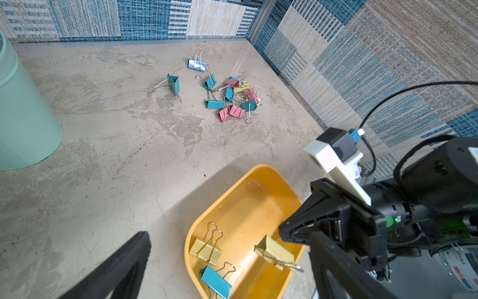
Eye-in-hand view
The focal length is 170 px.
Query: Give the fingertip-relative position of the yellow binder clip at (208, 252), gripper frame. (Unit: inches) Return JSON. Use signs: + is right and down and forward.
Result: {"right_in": -1.6, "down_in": 7.7, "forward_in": 4.6}
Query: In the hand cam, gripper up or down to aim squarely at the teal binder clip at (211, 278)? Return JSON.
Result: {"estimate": "down"}
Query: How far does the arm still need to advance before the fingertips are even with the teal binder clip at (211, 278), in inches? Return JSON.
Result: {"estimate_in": 3.3}
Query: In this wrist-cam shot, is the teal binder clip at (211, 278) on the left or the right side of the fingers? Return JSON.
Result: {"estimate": "left"}
